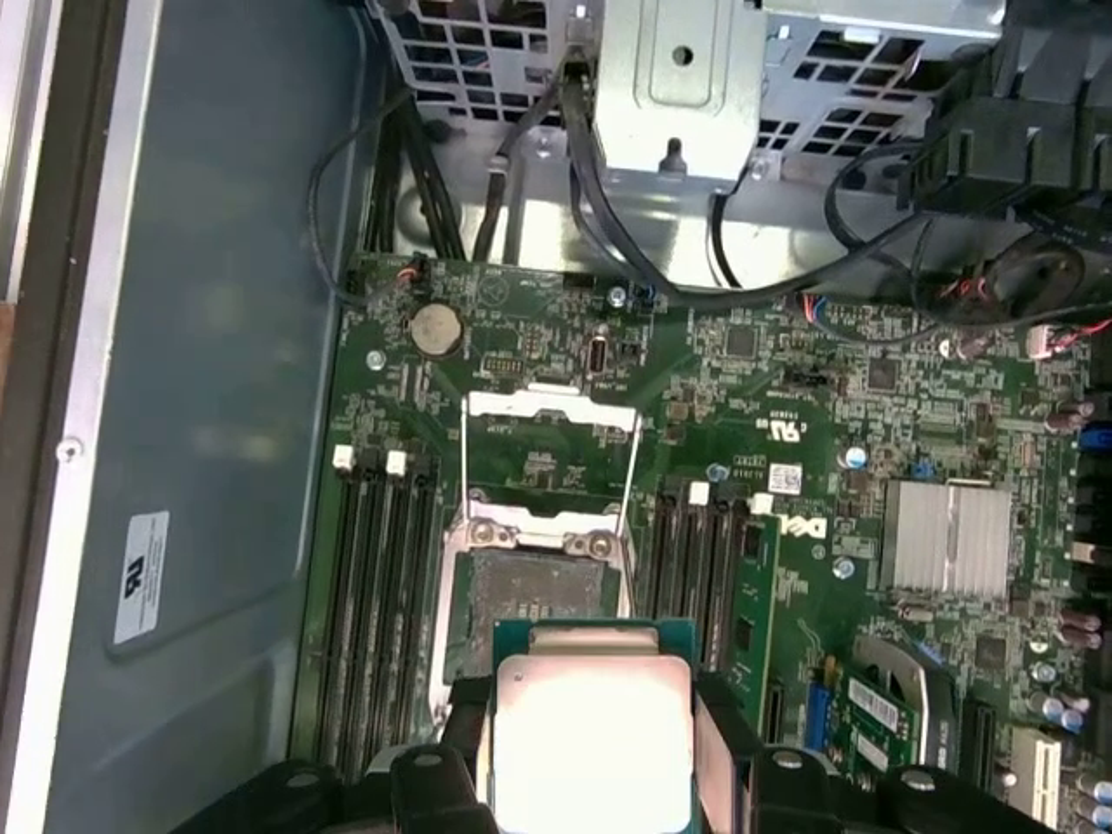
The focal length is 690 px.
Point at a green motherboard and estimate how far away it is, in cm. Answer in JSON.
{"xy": [742, 438], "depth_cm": 27.6}
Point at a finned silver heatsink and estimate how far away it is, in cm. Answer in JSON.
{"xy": [947, 530], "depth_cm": 26.3}
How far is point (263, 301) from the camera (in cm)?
21.5
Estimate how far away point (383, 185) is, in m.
0.298
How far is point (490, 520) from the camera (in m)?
0.269
